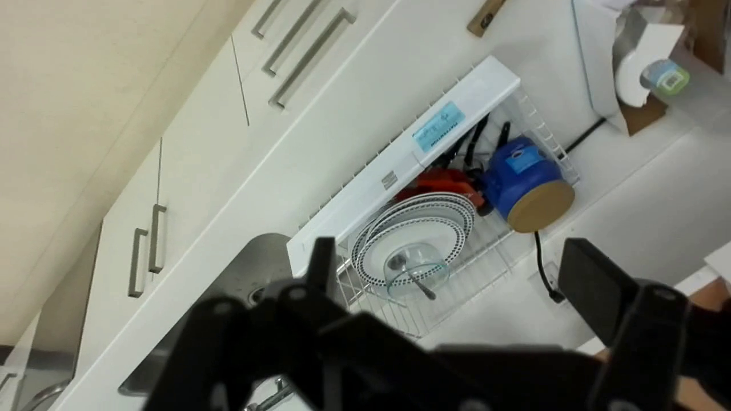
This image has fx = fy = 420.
Depth of the dish rack at pixel 474,269 from the viewer? -> Approximately 43.6 inches.
Measure the blue jar at pixel 522,173 to the spot at 686,241, straight line. -> It comes to 14.0 inches.
Going by depth from the camera, is the spot at 162,320 the nearer one relative to the spot at 4,160? Write 1 for yes and 0 for no. -> 1
If I drew a straight line from the spot at 162,320 to the dish rack at pixel 474,269, how long would it be? -> It comes to 30.5 inches.
Depth of the blue jar at pixel 522,173 from the viewer? -> I'd estimate 34.4 inches.
